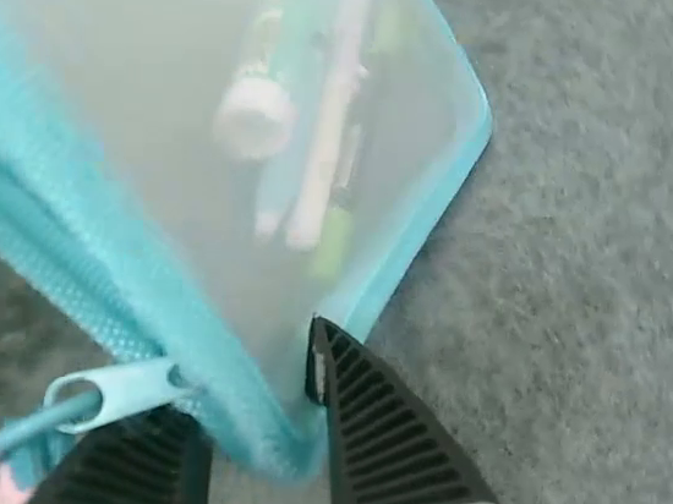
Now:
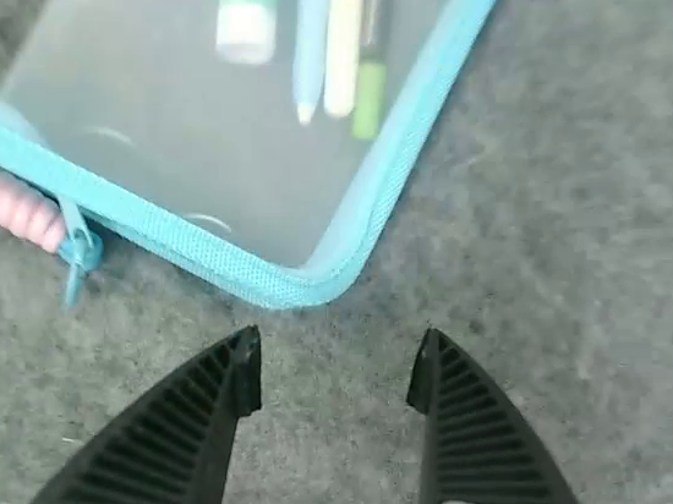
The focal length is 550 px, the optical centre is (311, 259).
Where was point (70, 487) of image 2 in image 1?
on the gripper
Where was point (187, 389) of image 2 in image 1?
on the gripper
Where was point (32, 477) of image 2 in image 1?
out of view
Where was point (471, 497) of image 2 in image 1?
on the gripper
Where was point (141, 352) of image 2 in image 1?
out of view
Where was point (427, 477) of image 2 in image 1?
on the gripper
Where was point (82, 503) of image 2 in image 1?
on the gripper
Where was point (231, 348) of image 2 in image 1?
on the gripper
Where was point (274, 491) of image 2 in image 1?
out of view
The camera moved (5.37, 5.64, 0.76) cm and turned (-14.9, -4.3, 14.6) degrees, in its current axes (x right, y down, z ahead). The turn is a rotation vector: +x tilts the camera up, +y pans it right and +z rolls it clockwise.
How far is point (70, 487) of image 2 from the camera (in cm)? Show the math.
In image 1: it moves with the camera, so can't triangulate
Depth ≈ 8.1 cm
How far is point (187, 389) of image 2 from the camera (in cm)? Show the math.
In image 1: it moves with the camera, so can't triangulate
Depth ≈ 10.8 cm
